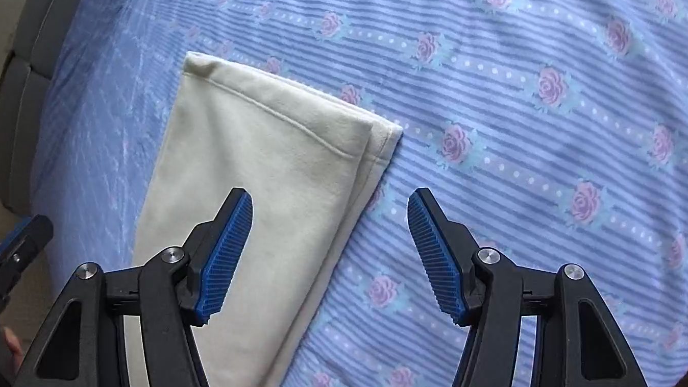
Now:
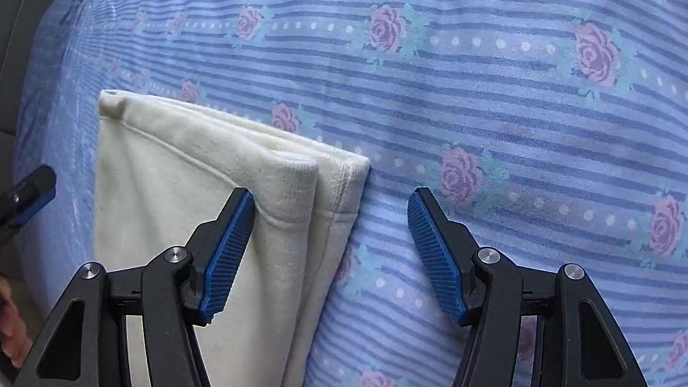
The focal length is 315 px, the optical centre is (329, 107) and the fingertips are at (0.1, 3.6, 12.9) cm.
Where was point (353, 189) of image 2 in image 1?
[390, 144]
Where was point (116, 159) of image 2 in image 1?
[195, 107]
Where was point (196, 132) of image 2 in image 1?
[283, 95]
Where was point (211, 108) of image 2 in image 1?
[292, 80]
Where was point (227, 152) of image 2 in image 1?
[307, 109]
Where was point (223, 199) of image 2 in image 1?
[297, 141]
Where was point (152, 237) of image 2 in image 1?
[224, 170]
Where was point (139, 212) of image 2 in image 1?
[211, 151]
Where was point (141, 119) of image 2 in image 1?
[230, 79]
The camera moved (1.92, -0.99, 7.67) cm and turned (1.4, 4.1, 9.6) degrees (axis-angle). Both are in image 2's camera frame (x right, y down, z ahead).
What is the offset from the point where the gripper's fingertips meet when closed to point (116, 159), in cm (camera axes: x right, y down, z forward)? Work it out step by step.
Match in image 1: (195, 107)
Lens distortion: too large to triangulate
Depth ~ 20.9 cm
Right of the camera ~ -17.2 cm
Down from the camera ~ 4.2 cm
From the fingertips = (right, down, depth) - fingertips = (-17.2, 4.2, 20.9) - (0.1, 3.6, 12.9) = (-17.3, 0.6, 8.0) cm
Would closing now pinch that exact spot? no
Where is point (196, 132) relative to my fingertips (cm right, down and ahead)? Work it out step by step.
Match in image 1: (283, 95)
Lens distortion: too large to triangulate
Depth ~ 15.5 cm
Right of the camera ~ -7.0 cm
Down from the camera ~ 1.3 cm
From the fingertips = (right, down, depth) - fingertips = (-7.0, 1.3, 15.5) - (0.1, 3.6, 12.9) = (-7.1, -2.3, 2.6) cm
Would closing now pinch that exact spot? no
